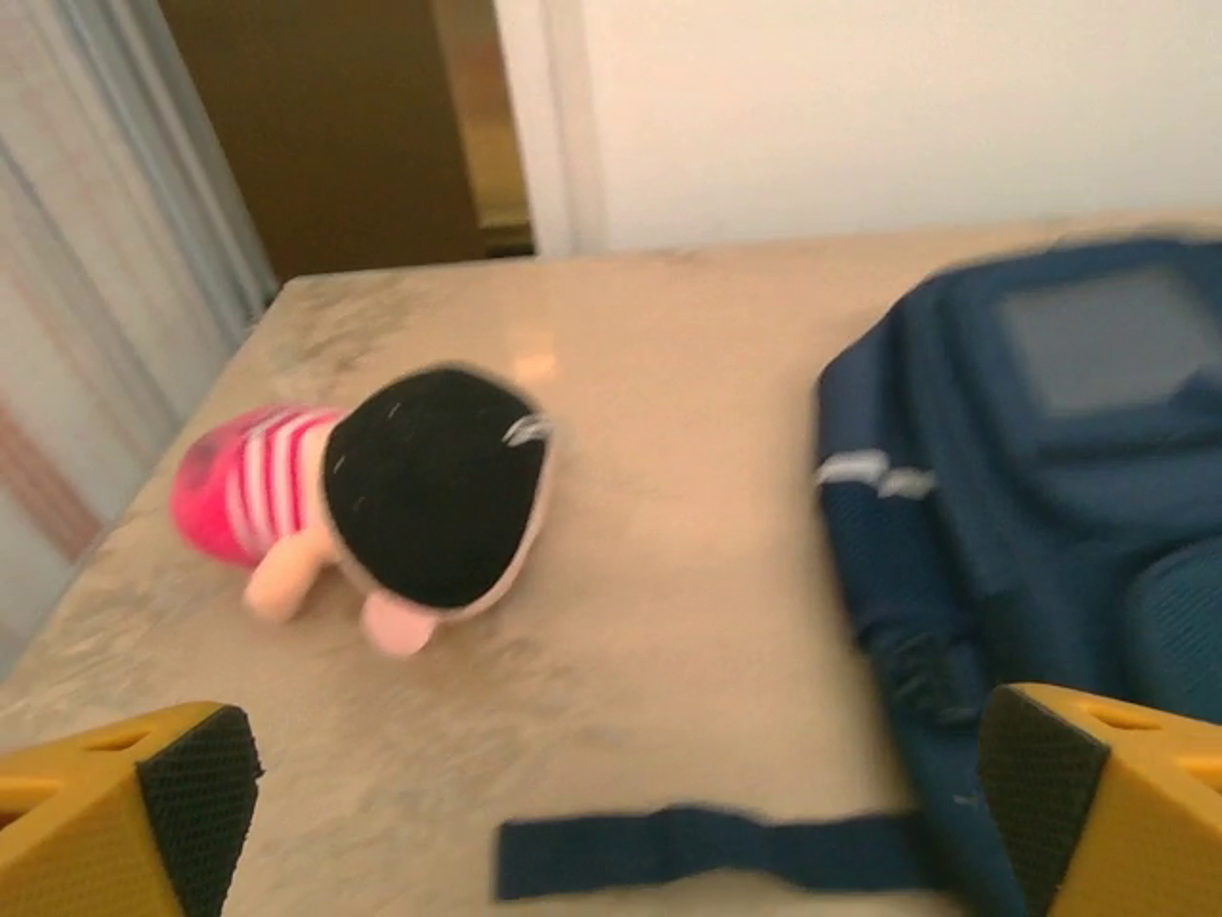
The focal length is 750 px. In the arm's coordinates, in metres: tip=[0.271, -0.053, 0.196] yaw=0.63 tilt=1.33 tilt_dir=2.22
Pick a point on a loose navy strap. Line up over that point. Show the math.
Loose navy strap: pixel (707, 847)
Going straight down, the gripper lands: below the picture
Offset right in the picture ≈ 0.019 m
Offset up in the picture ≈ 0.053 m
Picture right, in the arm's axes = (cos(yaw), sin(yaw)) = (cos(0.63), sin(0.63)) = (0.808, 0.589)
Picture up, in the arm's axes = (-sin(yaw), cos(yaw)) = (-0.589, 0.808)
Move = offset right * picture right + offset up * picture up = 0.019 * (0.808, 0.589) + 0.053 * (-0.589, 0.808) = (-0.016, 0.054) m
Target = tip + move = (0.271, -0.053) + (-0.016, 0.054) = (0.255, 0.001) m
Length of the move = sqrt((-0.016)^2 + 0.054^2) = 0.056 m
Lined up already (within 0.02 m)? 0.056 >= 0.02, so no
